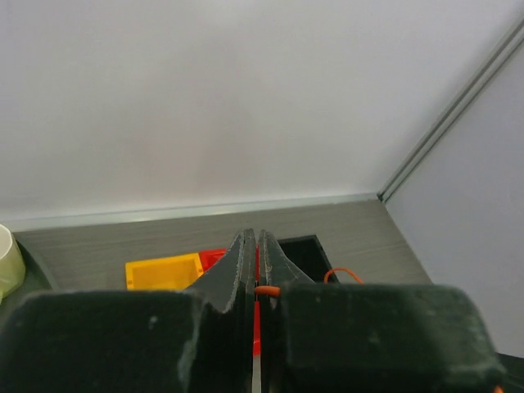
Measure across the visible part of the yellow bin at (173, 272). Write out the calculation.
True span ≈ 11.9 cm
Edges: (126, 279), (202, 269)
Apparent span = sqrt((202 - 126)^2 + (279 - 269)^2) = 77 px
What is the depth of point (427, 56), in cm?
59.8
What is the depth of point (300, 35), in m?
0.492
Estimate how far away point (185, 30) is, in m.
0.436
